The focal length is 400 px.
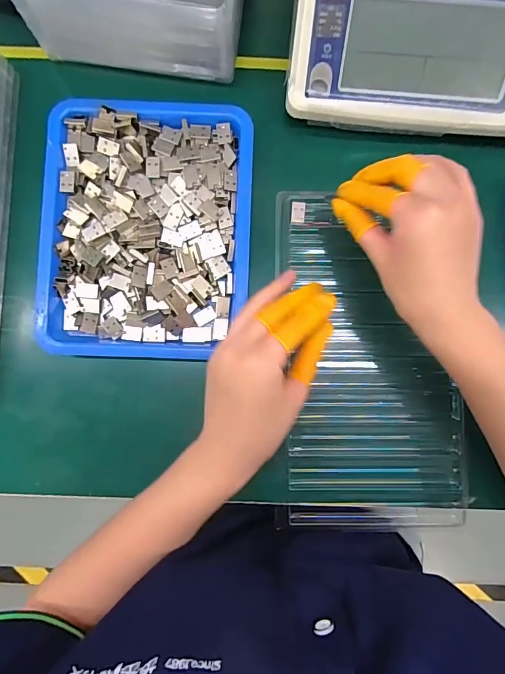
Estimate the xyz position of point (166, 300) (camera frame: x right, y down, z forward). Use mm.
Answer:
(-72, -31, 337)

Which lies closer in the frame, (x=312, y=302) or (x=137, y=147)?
(x=312, y=302)

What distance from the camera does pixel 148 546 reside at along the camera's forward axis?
282 mm

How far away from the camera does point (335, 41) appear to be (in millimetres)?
312

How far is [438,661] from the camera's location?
20.4cm

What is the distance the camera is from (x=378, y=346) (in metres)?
0.419

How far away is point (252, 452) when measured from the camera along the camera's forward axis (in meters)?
0.276

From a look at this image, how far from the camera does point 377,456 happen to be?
38.3 cm

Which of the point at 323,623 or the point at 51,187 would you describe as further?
the point at 51,187

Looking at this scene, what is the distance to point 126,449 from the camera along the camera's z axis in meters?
0.353

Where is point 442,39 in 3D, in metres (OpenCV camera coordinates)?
(0.148, -0.232, 0.313)

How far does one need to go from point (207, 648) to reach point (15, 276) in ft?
1.086

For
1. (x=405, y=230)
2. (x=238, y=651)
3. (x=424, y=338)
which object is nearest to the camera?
(x=238, y=651)

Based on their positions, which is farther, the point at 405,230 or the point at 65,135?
the point at 65,135

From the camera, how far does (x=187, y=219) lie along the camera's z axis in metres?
0.347

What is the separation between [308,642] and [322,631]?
0.012m

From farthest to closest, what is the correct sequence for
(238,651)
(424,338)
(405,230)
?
1. (424,338)
2. (405,230)
3. (238,651)

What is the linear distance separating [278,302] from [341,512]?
7.92 inches

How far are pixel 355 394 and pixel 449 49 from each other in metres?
0.308

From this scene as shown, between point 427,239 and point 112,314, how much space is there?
9.84 inches

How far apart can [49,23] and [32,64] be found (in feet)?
0.176

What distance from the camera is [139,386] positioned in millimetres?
360

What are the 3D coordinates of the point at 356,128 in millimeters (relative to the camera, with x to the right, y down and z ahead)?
(91, -182, 351)
